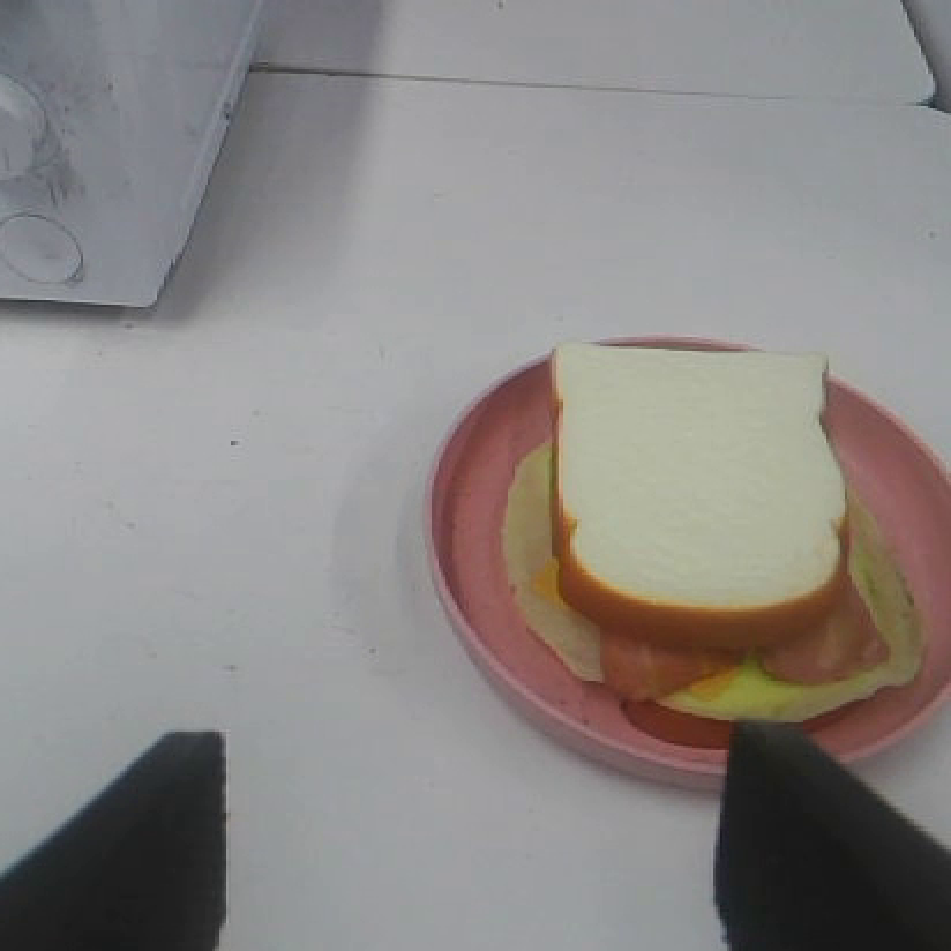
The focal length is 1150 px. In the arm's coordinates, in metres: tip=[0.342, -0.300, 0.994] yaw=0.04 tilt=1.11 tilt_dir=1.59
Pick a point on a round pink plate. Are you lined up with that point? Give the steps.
Round pink plate: pixel (476, 497)
Spot straight below the gripper: below the picture
Error right in the picture ≈ 0.017 m
Error up in the picture ≈ 0.250 m
Picture right, in the arm's axes = (cos(yaw), sin(yaw)) = (cos(0.04), sin(0.04)) = (0.999, 0.040)
Picture up, in the arm's axes = (-sin(yaw), cos(yaw)) = (-0.040, 0.999)
Move = error right · picture right + error up · picture up = 0.017 · (0.999, 0.040) + 0.250 · (-0.040, 0.999) = (0.007, 0.250) m
Goal = tip + move = (0.342, -0.300) + (0.007, 0.250) = (0.349, -0.050) m
Distance to move = √(0.007² + 0.250²) = 0.250 m
Lined up (within 0.02 m)? 0.250 ≥ 0.02, so no
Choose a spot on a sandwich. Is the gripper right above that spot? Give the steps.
Sandwich: pixel (698, 497)
Spot straight below the gripper: below the picture
Error right in the picture ≈ 0.092 m
Error up in the picture ≈ 0.218 m
Picture right, in the arm's axes = (cos(yaw), sin(yaw)) = (cos(0.04), sin(0.04)) = (0.999, 0.040)
Picture up, in the arm's axes = (-sin(yaw), cos(yaw)) = (-0.040, 0.999)
Move = error right · picture right + error up · picture up = 0.092 · (0.999, 0.040) + 0.218 · (-0.040, 0.999) = (0.083, 0.221) m
Goal = tip + move = (0.342, -0.300) + (0.083, 0.221) = (0.425, -0.079) m
Distance to move = √(0.083² + 0.221²) = 0.236 m
Lined up (within 0.02 m)? 0.236 ≥ 0.02, so no
